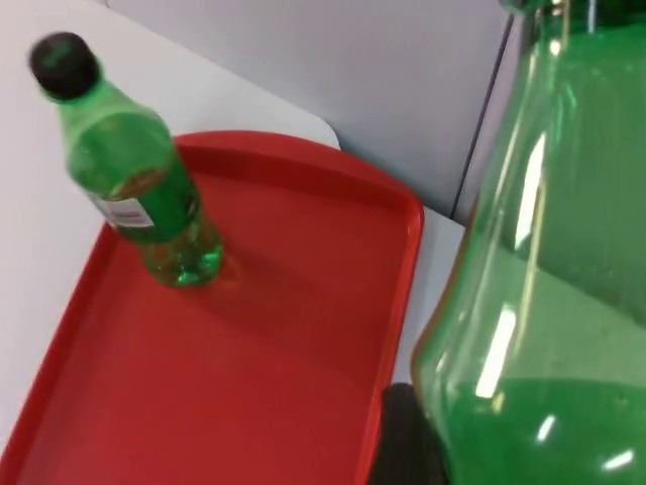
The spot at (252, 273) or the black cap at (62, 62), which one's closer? black cap at (62, 62)
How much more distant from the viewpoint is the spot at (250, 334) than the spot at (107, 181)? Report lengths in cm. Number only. 13.4
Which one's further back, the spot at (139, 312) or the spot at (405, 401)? spot at (139, 312)
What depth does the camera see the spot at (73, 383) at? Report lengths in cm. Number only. 47.4
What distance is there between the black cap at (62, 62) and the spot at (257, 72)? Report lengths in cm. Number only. 27.7
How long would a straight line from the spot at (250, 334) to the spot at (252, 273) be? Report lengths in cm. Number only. 5.2
